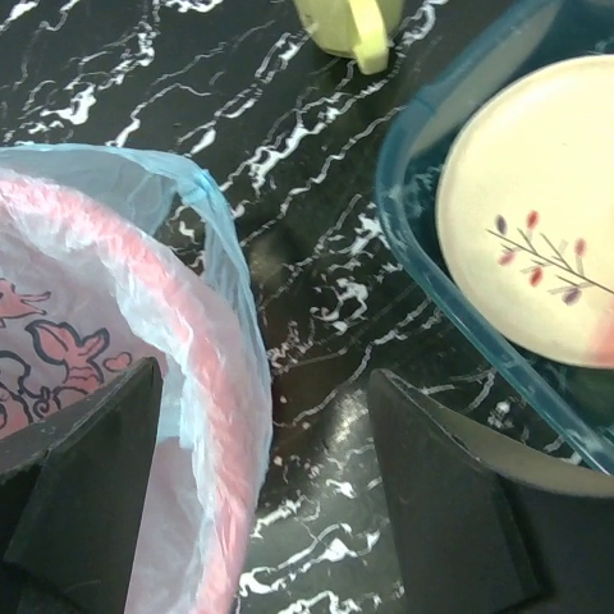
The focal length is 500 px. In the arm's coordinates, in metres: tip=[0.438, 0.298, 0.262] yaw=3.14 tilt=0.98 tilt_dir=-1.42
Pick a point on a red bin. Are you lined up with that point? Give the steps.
Red bin: pixel (198, 385)
Spot straight below the gripper: (335, 365)
Gap right in the picture ≈ -0.029 m
Gap up in the picture ≈ -0.004 m
Picture right, in the arm's axes = (cos(yaw), sin(yaw)) = (cos(3.14), sin(3.14)) = (-1.000, 0.002)
Picture up, in the arm's axes = (-sin(yaw), cos(yaw)) = (-0.002, -1.000)
Move = gap right · picture right + gap up · picture up = -0.029 · (-1.000, 0.002) + (-0.004) · (-0.002, -1.000) = (0.029, 0.004) m
Target = tip + move = (0.438, 0.298) + (0.029, 0.004) = (0.467, 0.302) m
Length of the move = √(0.029² + 0.004²) = 0.029 m
Lined up (within 0.02 m)? 0.029 ≥ 0.02, so no
